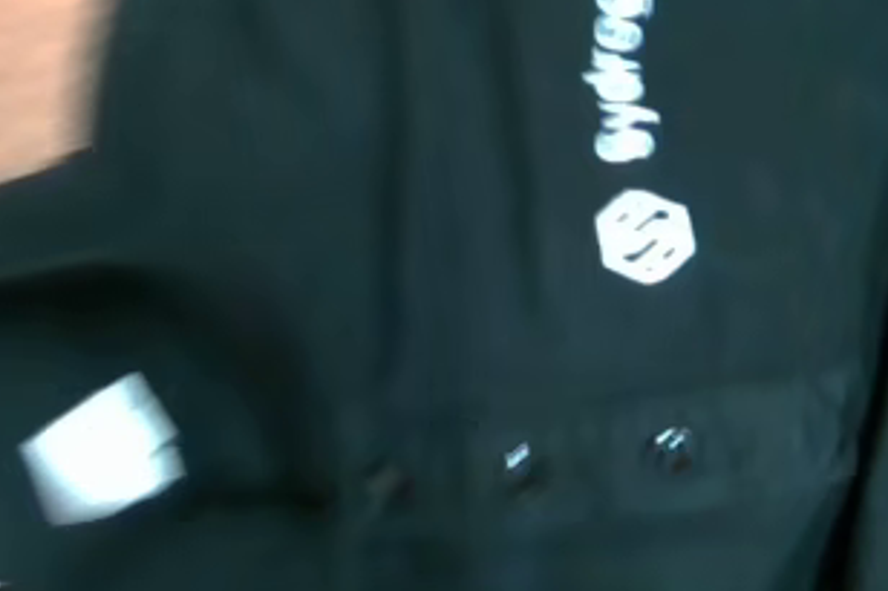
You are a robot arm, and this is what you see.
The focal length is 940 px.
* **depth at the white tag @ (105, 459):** 23 cm
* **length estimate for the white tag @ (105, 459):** 4 cm
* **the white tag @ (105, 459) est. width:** 3 cm
